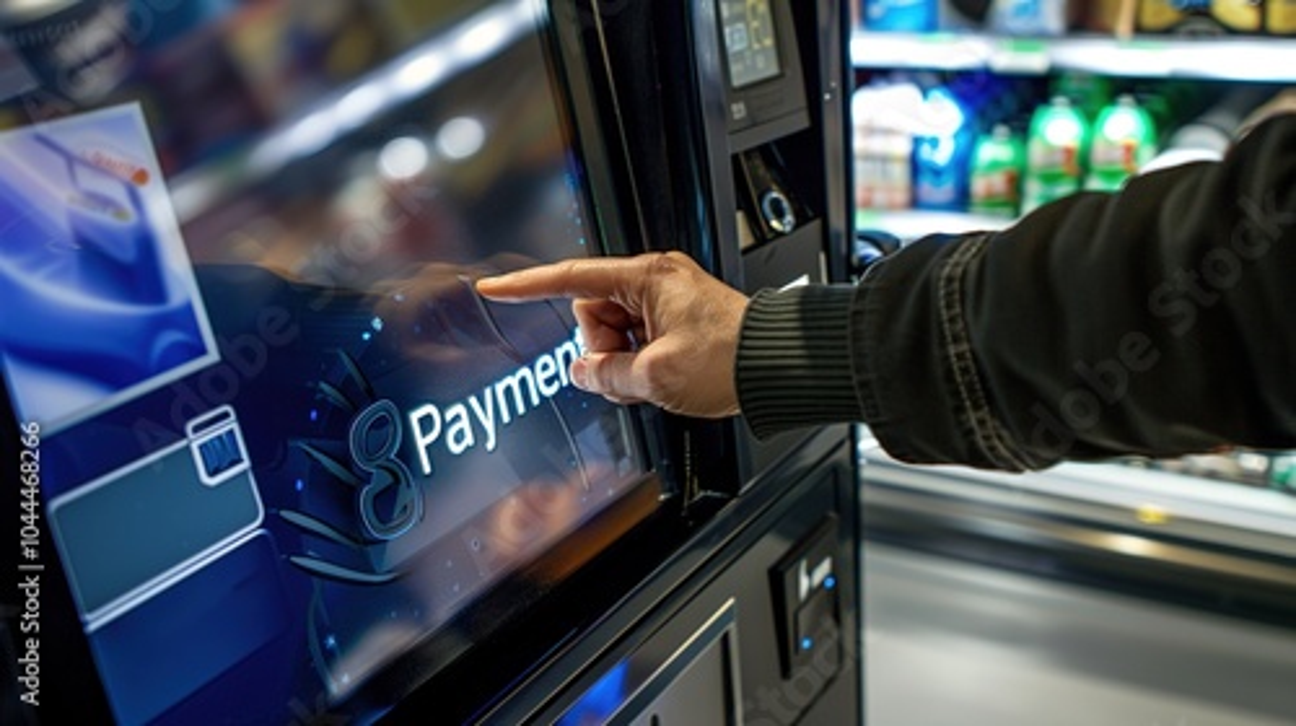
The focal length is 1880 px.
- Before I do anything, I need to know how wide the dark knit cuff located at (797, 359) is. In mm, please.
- 95 millimetres
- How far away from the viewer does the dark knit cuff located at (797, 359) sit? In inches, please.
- 48.4 inches
